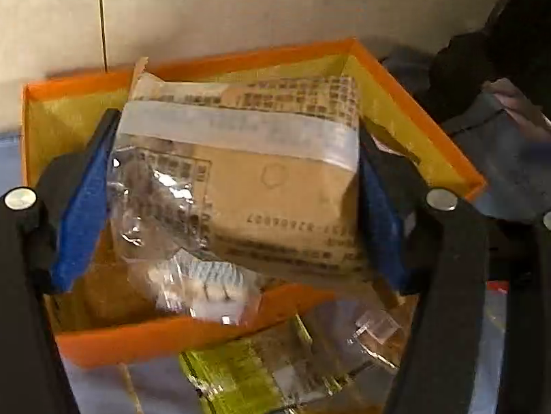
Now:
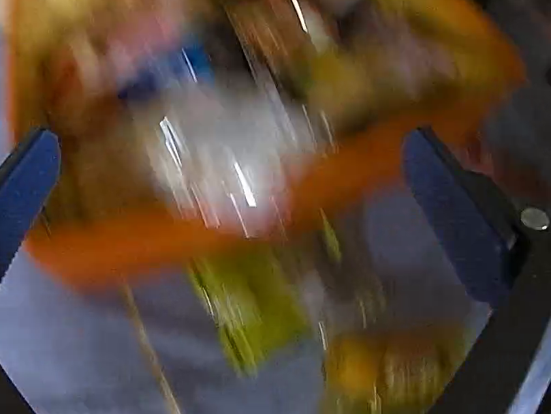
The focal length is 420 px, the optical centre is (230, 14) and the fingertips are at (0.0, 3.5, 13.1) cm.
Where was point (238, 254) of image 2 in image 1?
[223, 345]
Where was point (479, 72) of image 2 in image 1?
[444, 178]
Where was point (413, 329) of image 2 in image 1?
[372, 407]
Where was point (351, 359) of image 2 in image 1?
out of view
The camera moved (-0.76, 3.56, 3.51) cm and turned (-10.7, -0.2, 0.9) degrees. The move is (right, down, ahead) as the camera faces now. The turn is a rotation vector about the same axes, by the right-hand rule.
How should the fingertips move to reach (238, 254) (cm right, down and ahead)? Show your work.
Match in image 1: (223, 345)
Lens distortion: too large to triangulate
Depth ≈ 24.4 cm
Right of the camera ≈ 0.5 cm
Down from the camera ≈ 15.7 cm
From the fingertips = (right, down, depth) − fingertips = (0.5, 15.7, 24.4) − (0.0, 3.5, 13.1) = (0.5, 12.2, 11.3) cm
Between the fingers? no
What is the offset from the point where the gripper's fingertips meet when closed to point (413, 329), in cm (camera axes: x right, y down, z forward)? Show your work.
Match in image 1: (372, 407)
Lens distortion: too large to triangulate
Depth ≈ 21.0 cm
Right of the camera ≈ 12.7 cm
Down from the camera ≈ 22.0 cm
From the fingertips = (right, down, depth) − fingertips = (12.7, 22.0, 21.0) − (0.0, 3.5, 13.1) = (12.7, 18.5, 7.9) cm
Between the fingers? no
